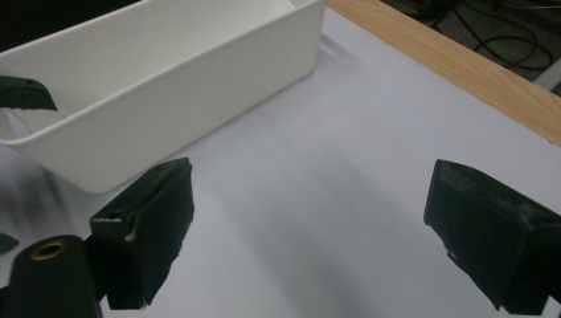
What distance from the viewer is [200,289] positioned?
215mm

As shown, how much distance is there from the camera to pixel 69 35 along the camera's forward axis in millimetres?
230

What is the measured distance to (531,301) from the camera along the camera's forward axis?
6.4 centimetres

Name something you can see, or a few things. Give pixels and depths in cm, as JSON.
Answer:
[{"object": "bin", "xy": [164, 86], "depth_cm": 21.0}, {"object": "wooden strip", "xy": [455, 62], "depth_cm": 36.5}]

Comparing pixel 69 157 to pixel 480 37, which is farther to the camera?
pixel 480 37

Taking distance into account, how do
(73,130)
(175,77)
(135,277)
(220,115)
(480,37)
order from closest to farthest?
1. (135,277)
2. (73,130)
3. (175,77)
4. (220,115)
5. (480,37)

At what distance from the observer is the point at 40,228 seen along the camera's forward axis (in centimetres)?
24.3

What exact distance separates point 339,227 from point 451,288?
0.300 ft

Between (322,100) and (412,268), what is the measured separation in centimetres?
18.2

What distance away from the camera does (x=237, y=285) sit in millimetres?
216

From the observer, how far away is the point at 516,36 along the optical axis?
1327 mm

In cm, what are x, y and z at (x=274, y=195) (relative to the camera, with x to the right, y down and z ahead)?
(-0.5, 3.2, 25.3)

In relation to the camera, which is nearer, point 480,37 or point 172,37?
point 172,37

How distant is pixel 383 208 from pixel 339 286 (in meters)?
0.075

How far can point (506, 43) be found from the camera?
130.5cm

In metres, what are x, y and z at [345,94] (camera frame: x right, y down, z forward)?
(0.072, -0.069, 0.313)

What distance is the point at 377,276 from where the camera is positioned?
21.7cm

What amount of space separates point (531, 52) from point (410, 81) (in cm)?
141.1
